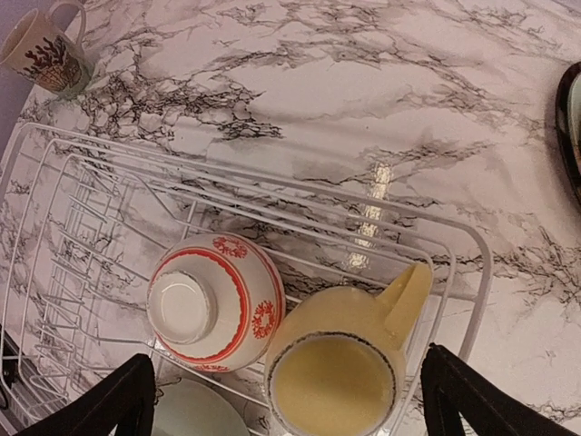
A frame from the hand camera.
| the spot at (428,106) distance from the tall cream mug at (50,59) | 18.2 inches |
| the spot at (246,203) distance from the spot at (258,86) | 5.0 inches |
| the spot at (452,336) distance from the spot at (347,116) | 8.4 inches |
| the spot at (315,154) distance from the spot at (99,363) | 12.8 inches |
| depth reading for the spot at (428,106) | 10.2 inches |
